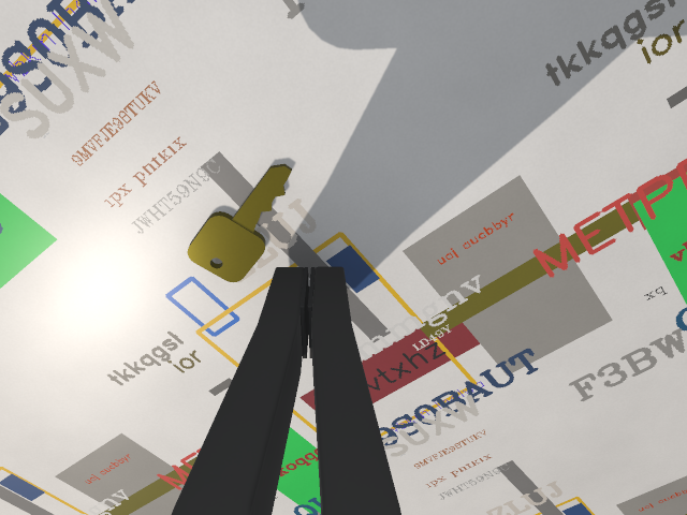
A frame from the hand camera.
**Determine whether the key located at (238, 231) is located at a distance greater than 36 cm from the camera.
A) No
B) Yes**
A)

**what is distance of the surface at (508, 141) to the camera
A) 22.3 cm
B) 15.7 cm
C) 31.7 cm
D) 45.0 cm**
B)

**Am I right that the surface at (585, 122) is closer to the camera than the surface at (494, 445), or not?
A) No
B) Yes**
B)

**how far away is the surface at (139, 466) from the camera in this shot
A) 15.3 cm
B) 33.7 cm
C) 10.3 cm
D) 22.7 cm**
D)

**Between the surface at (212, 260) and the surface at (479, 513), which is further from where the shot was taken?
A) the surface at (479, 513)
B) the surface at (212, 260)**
A)

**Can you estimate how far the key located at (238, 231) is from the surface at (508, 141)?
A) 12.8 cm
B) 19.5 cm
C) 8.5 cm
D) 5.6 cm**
C)

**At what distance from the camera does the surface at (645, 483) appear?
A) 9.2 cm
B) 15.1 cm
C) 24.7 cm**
C)

